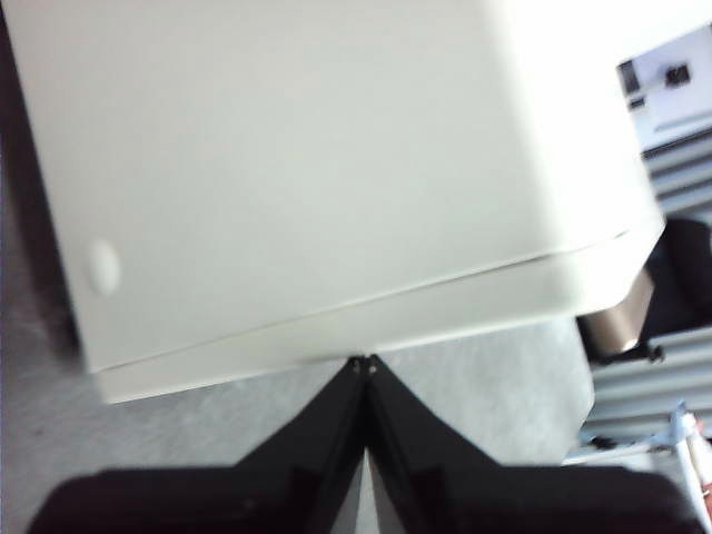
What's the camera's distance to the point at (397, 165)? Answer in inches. Its depth is about 4.4 inches.
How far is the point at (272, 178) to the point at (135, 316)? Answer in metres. I get 0.072 metres.
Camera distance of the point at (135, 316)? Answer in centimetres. Approximately 16.4 centimetres.
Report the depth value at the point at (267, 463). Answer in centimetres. Its depth is about 8.0 centimetres.
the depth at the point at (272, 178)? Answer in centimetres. 13.0 centimetres.
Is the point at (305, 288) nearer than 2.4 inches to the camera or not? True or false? False
